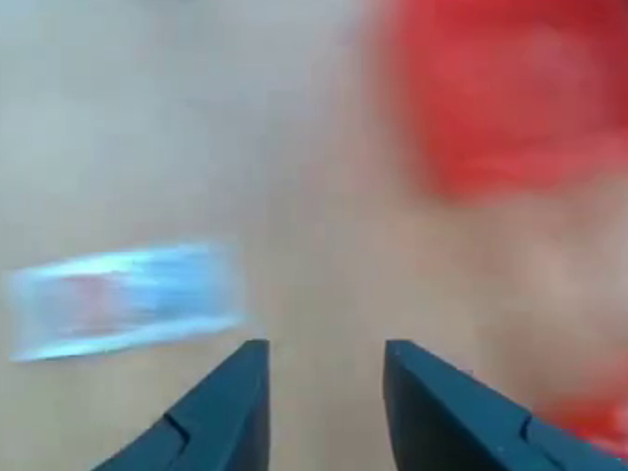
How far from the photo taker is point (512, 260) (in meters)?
0.228

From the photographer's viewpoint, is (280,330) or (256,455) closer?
(256,455)

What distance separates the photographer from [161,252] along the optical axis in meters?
0.202

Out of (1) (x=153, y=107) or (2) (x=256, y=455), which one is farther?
(1) (x=153, y=107)

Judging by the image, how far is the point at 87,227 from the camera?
0.199 meters

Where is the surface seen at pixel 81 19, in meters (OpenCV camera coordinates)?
(-0.087, -0.081, 0.221)

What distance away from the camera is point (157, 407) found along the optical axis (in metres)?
0.187

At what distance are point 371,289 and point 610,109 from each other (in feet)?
0.436

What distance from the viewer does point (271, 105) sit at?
22.6 centimetres

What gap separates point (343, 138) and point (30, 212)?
11.5cm

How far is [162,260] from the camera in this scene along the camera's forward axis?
201mm

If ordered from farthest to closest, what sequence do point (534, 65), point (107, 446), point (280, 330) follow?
point (534, 65)
point (280, 330)
point (107, 446)

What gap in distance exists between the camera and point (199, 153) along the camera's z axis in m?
0.215

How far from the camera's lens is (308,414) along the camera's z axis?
198 mm

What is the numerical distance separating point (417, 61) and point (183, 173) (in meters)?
0.104

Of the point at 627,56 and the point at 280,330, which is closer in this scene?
the point at 280,330

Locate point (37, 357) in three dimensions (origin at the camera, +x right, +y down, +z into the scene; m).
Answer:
(-0.088, 0.039, 0.184)

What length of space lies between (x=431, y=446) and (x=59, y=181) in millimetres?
166

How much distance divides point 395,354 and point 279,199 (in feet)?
0.407

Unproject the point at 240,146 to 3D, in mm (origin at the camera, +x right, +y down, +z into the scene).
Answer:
(-27, -32, 219)

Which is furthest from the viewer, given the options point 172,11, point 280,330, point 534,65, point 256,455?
point 534,65

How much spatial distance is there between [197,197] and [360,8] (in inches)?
4.13

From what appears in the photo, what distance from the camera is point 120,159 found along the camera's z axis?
8.19 inches
